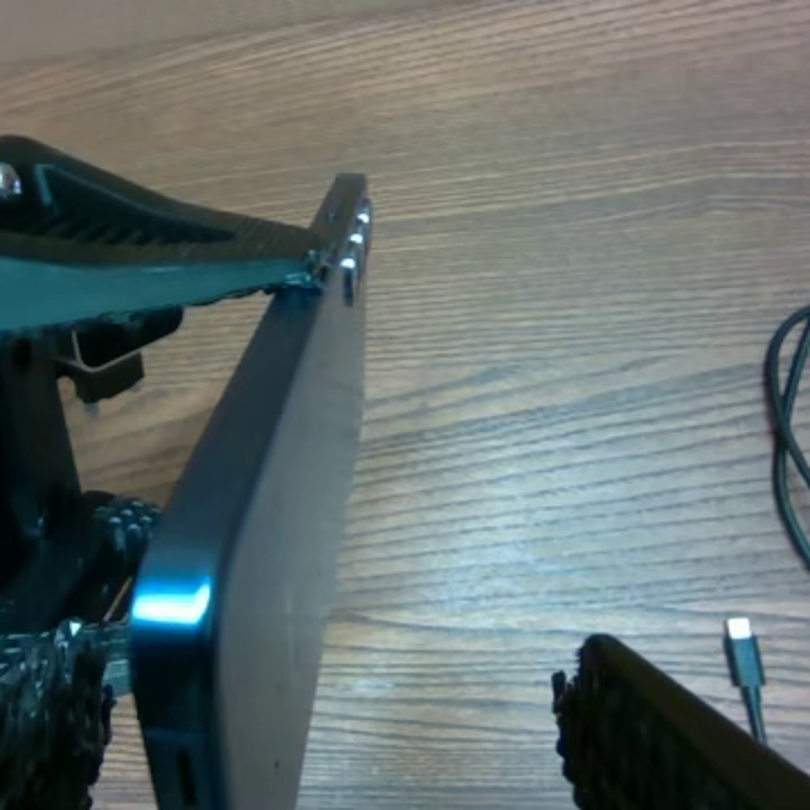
To spot the phone at (253, 518) near the end of an edge-to-edge sweep of the photo, should the sweep begin at the right or left edge? Return JSON. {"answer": "right"}
If the charger at (781, 428) were pushed sideways toward the image's middle, would it go left or right? Return JSON. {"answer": "left"}
Suppose the phone at (253, 518) gets nudged to the left in the picture; would it end up more centred? Return JSON. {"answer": "no"}
